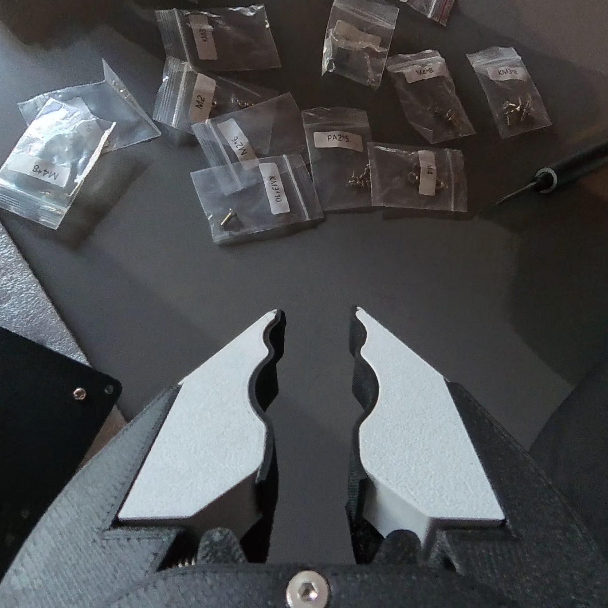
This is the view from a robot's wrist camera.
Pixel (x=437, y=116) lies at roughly 9 inches from the camera.
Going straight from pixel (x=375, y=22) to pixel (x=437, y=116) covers 3 inches.
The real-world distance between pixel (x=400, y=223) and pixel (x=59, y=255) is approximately 7 inches.
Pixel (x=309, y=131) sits 9 inches from the camera.
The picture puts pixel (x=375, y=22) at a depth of 10 inches.
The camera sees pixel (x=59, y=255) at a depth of 7 inches.
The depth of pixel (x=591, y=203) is 9 inches.
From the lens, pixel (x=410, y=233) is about 8 inches away.
